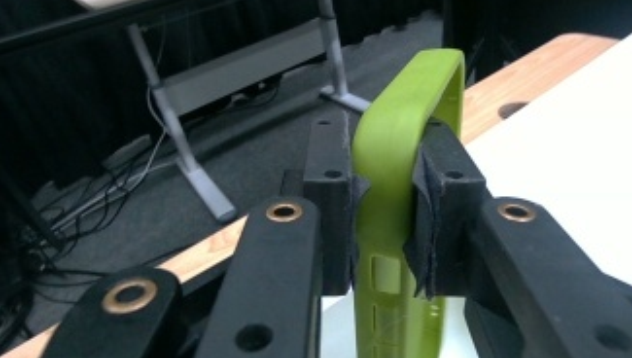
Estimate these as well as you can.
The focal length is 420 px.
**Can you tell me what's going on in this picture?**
A black robotic gripper is holding an upright, case-like object over a table, with a dark floor, table legs and loose cables in the background.

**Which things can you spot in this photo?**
I can see a black gripper, a green frame-like object, a light wooden tabletop, a white surface, metal table legs, cables and a dark carpeted floor.

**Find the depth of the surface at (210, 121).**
206.7cm

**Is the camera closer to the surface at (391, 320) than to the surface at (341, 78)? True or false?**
True

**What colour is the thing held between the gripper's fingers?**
It is a bright yellowish green.

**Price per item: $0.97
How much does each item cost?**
Each item costs $0.97.

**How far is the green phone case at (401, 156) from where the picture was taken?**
9.5cm

